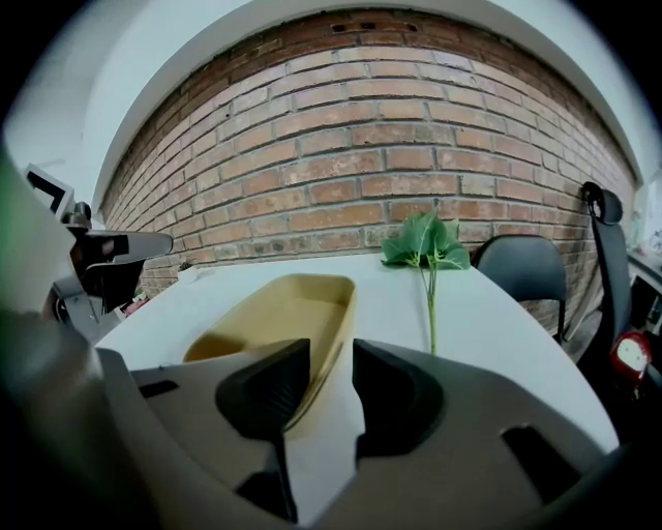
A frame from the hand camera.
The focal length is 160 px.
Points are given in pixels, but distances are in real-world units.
Operator: Between the spot at pixel (467, 254) and the spot at pixel (212, 183), how far is it?
Robot: 63cm
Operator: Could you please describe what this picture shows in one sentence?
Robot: A wide-angle view past a gripper's dark fingers shows a white table holding a yellowish tray and a green leafy stem, with a brick wall and dark chairs behind it.
Operator: Between the point @ (279, 311) and the spot at pixel (193, 277), what's the distance?
Robot: 37cm
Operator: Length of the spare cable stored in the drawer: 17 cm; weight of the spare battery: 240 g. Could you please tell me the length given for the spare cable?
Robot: It is 17 cm.
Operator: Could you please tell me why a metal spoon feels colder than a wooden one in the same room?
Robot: Metal conducts heat away from your hand faster than wood does.
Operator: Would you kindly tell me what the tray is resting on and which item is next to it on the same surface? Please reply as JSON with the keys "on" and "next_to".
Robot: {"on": "white table", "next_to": "green leafy stem"}
Operator: Is the camera closer to the spot at pixel (193, 277) than to the point @ (279, 311)? Yes or no?
Robot: No
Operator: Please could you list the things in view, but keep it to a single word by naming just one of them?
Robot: Chair
